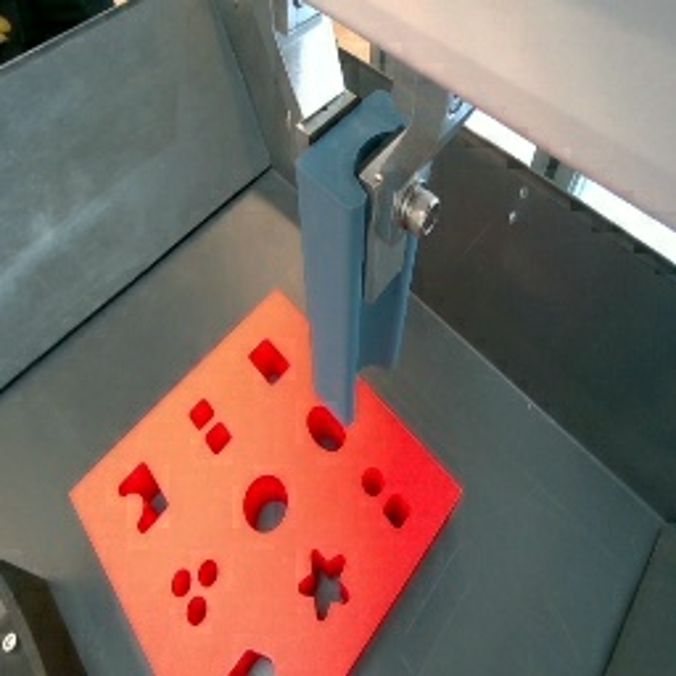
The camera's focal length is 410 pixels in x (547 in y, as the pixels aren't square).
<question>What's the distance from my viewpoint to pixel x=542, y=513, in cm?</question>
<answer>It's about 36.8 cm away.</answer>
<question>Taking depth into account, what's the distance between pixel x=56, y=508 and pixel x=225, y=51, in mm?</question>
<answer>Approximately 451 mm.</answer>
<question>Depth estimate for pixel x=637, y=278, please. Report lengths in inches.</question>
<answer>That's 11.2 in.</answer>
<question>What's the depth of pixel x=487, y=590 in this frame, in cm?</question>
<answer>Roughly 34.3 cm.</answer>
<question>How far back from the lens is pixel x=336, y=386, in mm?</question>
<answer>That's 173 mm.</answer>
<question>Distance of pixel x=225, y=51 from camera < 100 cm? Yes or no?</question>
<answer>Yes.</answer>
